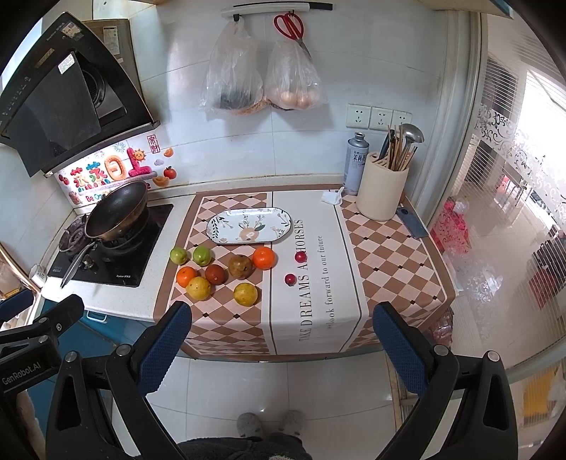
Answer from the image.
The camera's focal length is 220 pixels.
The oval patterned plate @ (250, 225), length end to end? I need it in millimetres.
Approximately 278 mm

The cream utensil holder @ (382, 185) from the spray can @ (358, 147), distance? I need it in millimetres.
Approximately 164 mm

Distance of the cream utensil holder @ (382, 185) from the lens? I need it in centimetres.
Approximately 61.8 cm

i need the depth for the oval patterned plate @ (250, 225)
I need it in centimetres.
Approximately 71.6 cm

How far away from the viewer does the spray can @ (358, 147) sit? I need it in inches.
Approximately 26.3 in

